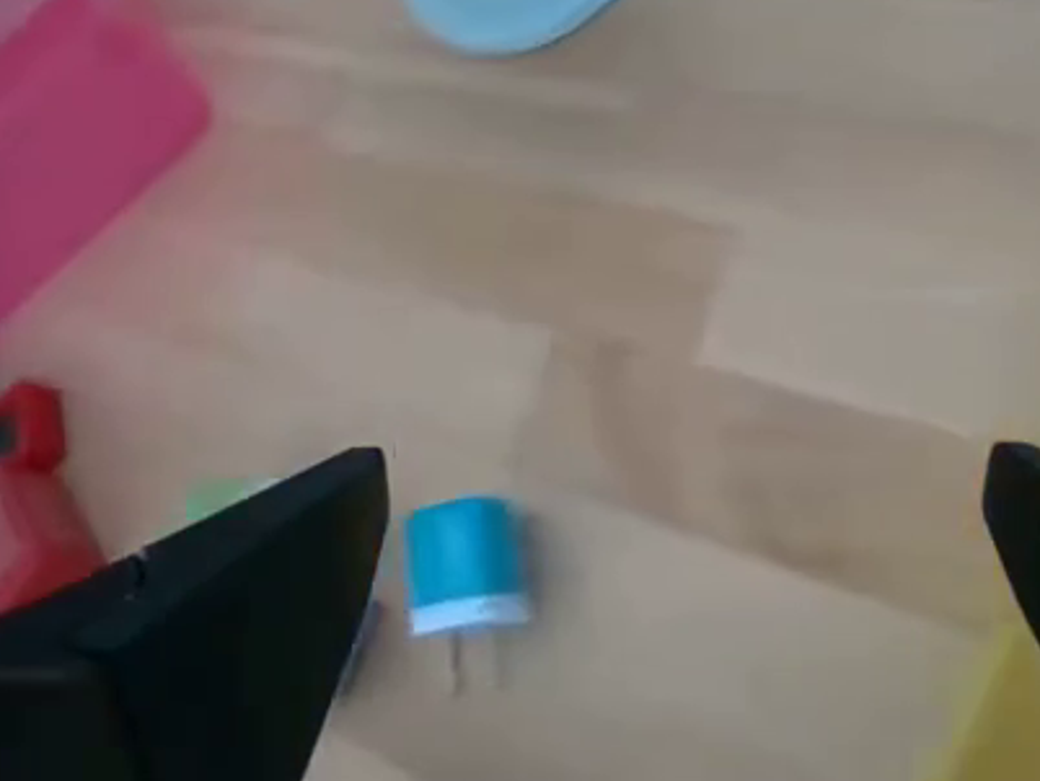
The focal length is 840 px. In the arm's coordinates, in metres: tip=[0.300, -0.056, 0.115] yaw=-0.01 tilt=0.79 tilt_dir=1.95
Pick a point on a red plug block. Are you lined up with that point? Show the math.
Red plug block: at (9, 546)
Where the gripper would land, going straight down: (834, 571)
Gap right in the image ≈ -0.275 m
Gap up in the image ≈ 0.012 m
Image right, in the arm's axes = (cos(yaw), sin(yaw)) = (cos(-0.01), sin(-0.01)) = (1.000, -0.010)
Image up, in the arm's axes = (-sin(yaw), cos(yaw)) = (0.010, 1.000)
Move = gap right · image right + gap up · image up = -0.275 · (1.000, -0.010) + 0.012 · (0.010, 1.000) = (-0.275, 0.015) m
New position = tip + move = (0.300, -0.056) + (-0.275, 0.015) = (0.025, -0.041) m
Distance to move = √((-0.275)² + 0.015²) = 0.275 m
Lined up (within 0.02 m)? 0.275 ≥ 0.02, so no
